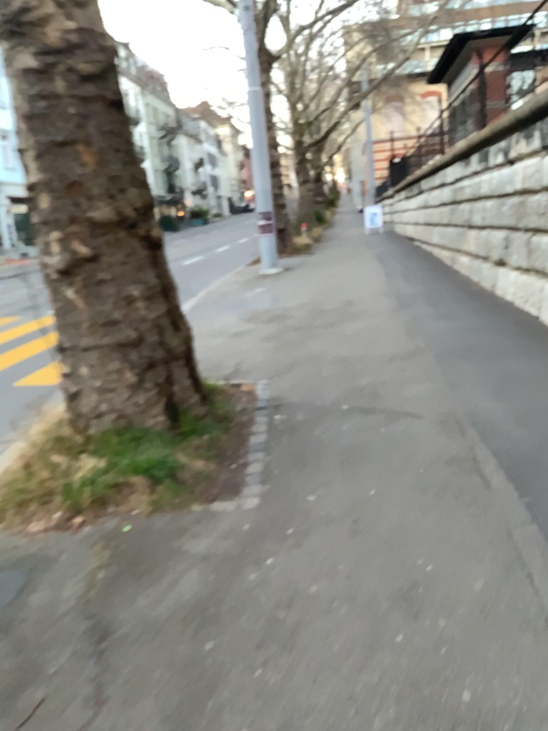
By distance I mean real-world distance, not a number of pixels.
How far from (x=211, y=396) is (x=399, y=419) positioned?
5.09 ft

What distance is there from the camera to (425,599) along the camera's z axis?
231 cm

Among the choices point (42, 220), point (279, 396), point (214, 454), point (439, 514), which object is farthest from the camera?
point (279, 396)

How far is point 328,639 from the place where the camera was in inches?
85.2

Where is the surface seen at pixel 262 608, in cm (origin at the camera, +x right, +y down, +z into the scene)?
(-4, 97, 238)

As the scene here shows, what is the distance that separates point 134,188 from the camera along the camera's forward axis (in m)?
3.89

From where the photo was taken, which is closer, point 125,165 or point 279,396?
point 125,165

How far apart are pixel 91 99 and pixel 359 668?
3.31m

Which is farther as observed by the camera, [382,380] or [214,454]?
[382,380]

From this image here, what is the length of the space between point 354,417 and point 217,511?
55.6 inches

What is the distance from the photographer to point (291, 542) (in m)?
2.84

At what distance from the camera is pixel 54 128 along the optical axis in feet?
11.7

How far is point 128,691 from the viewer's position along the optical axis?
2.05 m

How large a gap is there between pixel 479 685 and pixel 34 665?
1531 millimetres

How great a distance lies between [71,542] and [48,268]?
5.50 ft

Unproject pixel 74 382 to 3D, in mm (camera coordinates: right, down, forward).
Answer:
(-1248, 158, 3865)

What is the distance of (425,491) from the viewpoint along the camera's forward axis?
3137 mm

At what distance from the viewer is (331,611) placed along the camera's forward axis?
2314 millimetres

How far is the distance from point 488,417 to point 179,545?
219 centimetres

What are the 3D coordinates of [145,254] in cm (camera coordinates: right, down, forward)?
(-83, -68, 402)

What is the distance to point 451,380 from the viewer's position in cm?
477

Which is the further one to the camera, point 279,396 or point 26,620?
point 279,396

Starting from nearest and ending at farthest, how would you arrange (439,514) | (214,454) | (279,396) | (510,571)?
(510,571) → (439,514) → (214,454) → (279,396)
